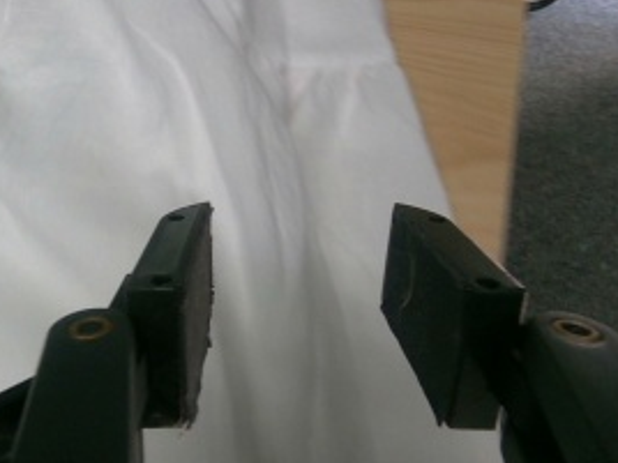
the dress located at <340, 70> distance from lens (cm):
23.9
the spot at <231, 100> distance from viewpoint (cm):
22.4
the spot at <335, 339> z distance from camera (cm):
17.2
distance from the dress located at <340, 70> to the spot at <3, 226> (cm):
16.3
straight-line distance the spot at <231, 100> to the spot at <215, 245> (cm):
7.7
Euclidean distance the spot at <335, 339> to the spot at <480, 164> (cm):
10.1
